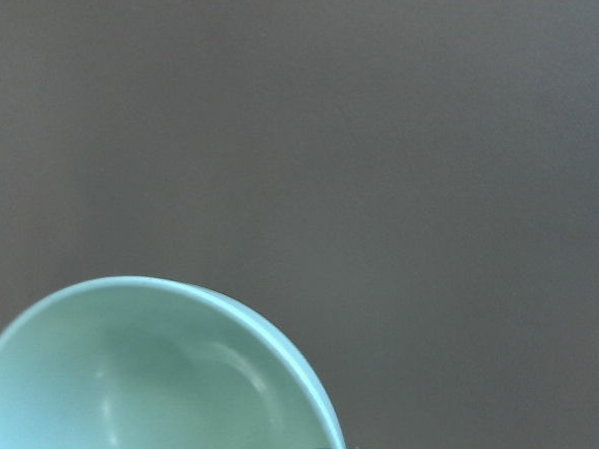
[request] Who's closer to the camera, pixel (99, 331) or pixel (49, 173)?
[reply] Pixel (99, 331)
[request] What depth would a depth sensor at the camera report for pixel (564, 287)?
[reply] About 18.5 cm
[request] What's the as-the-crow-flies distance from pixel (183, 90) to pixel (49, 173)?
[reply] About 8.8 cm
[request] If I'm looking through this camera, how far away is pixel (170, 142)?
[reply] About 22.8 cm
